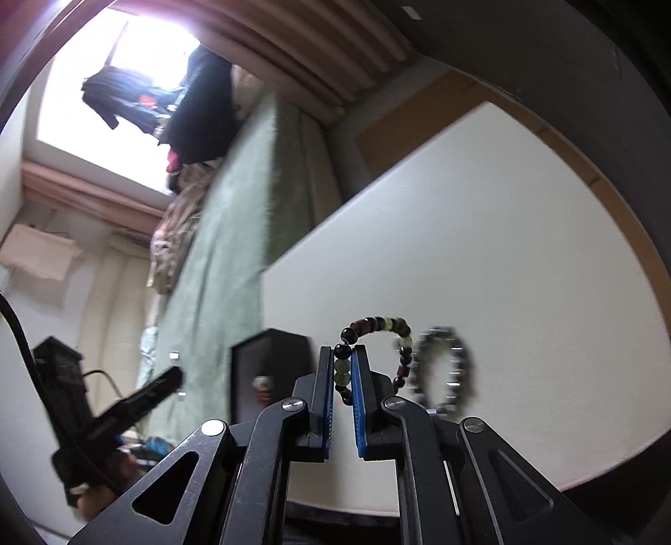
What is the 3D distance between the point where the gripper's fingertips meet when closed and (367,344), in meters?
0.12

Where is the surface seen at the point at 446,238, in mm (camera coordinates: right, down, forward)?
(97, -45, 217)

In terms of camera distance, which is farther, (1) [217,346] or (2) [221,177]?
(2) [221,177]

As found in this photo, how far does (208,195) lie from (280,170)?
0.82m

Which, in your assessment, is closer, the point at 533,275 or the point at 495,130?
the point at 533,275

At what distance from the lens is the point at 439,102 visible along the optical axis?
2.773ft

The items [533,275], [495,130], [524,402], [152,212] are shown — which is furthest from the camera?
[152,212]

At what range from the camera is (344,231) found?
12.71 inches

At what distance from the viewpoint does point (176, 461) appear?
0.162ft

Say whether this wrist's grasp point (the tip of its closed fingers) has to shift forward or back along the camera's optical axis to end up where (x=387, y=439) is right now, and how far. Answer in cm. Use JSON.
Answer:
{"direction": "back", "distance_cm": 6.1}

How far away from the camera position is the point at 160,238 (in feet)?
4.68

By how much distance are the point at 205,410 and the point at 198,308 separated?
32.3 centimetres

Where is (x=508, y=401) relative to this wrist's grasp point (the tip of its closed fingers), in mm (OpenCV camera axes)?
(118, 43, 11)

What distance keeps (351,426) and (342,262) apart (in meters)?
0.18

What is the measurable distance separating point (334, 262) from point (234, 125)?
5.094ft

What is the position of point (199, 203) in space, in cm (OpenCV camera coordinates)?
(-81.2, -49.9, 129.8)

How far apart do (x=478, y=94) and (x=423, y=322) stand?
1.07m

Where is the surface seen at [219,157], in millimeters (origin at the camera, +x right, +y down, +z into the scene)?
(-725, -797, 1300)

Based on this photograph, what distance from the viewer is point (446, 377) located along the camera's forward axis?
181 millimetres

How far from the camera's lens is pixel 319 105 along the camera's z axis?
1.23 meters

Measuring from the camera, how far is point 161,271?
1.29 metres

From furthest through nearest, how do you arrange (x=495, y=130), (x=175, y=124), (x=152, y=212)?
1. (x=152, y=212)
2. (x=175, y=124)
3. (x=495, y=130)

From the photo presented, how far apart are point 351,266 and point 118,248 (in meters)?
2.62

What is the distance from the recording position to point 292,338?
28.8cm

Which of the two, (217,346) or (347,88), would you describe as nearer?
(217,346)

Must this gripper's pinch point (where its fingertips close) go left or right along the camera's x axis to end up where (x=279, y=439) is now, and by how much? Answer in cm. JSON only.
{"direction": "left", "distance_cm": 1.8}

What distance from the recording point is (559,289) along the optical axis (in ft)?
0.44
